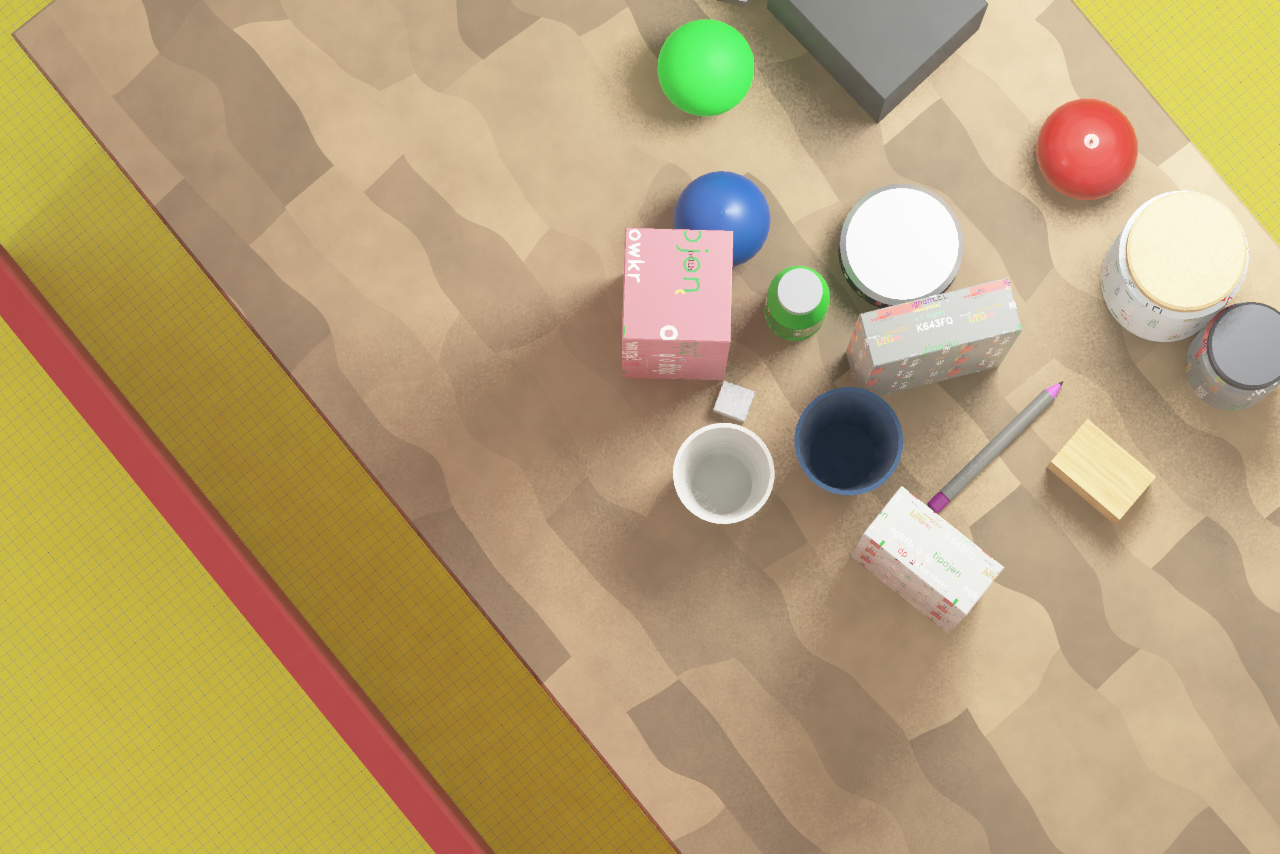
Range to the block located at [1101, 471]?

~317 cm

Tell me the distance between the camera and the bottle located at [796, 303].

~312 cm

Which is nearer in depth, the cup located at [848, 441] or pixel [1244, 195]?

the cup located at [848, 441]

